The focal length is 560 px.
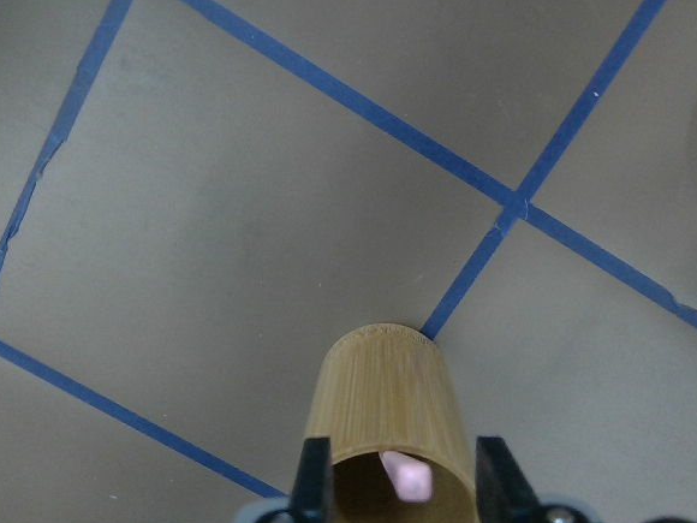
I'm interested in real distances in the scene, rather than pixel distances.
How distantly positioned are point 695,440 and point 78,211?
1.299 ft

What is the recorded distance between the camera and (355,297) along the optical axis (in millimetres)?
327

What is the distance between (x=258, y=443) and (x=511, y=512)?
0.262 meters

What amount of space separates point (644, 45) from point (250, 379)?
0.289 meters

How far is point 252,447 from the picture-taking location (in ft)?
1.171

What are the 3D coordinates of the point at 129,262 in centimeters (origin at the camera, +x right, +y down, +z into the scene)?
(-12.9, 0.1, 33.1)

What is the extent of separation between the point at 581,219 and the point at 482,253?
0.188 ft

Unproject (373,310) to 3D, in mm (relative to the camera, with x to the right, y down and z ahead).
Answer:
(15, 29, 328)

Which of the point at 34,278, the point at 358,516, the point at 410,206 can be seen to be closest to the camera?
the point at 358,516

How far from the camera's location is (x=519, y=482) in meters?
0.128

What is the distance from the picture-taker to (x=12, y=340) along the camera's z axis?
0.349 m

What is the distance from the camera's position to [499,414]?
0.340 m

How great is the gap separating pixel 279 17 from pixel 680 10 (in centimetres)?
20.6

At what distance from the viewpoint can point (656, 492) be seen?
346mm

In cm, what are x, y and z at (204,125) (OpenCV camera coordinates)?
(-7.9, -7.5, 30.8)

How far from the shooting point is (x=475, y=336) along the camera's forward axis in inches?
12.91

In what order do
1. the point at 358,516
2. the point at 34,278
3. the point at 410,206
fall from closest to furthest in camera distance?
the point at 358,516 → the point at 410,206 → the point at 34,278

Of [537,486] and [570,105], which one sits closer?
[570,105]

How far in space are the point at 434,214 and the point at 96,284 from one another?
204 mm

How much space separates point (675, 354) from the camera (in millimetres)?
322

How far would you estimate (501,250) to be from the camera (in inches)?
12.37
